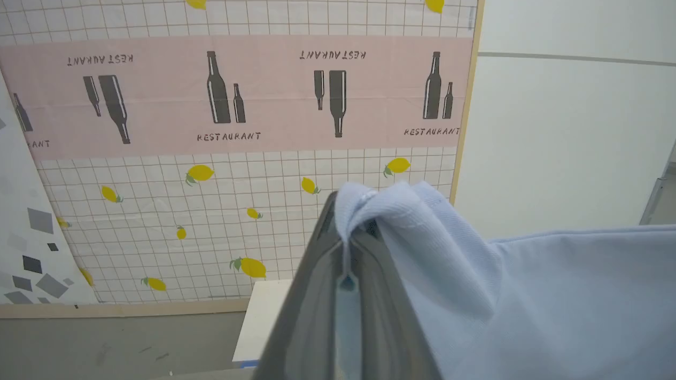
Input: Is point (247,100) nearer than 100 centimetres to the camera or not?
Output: yes
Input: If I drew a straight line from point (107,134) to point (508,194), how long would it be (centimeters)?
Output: around 139 centimetres
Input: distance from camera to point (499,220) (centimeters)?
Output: around 112 centimetres
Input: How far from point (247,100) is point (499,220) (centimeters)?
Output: around 110 centimetres
